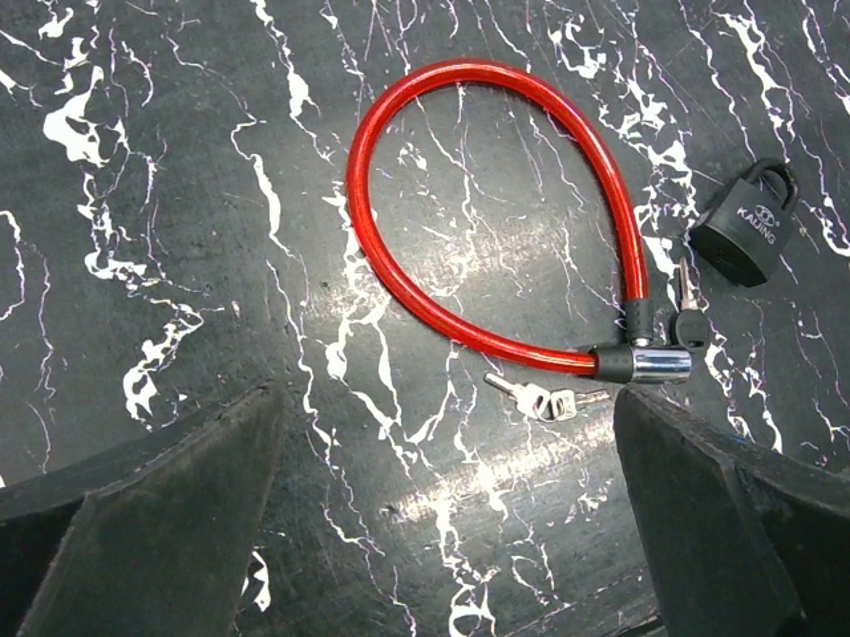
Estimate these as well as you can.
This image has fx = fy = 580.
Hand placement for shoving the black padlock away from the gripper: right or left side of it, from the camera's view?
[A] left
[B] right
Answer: A
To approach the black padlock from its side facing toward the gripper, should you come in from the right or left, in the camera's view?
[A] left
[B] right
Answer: A
